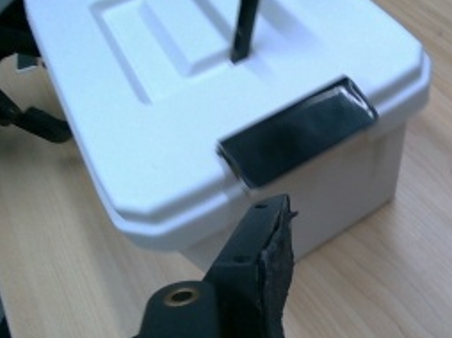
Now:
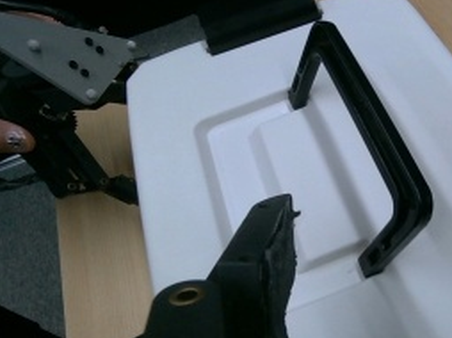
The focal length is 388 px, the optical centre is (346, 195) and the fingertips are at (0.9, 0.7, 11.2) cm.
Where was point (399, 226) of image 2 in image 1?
[244, 6]
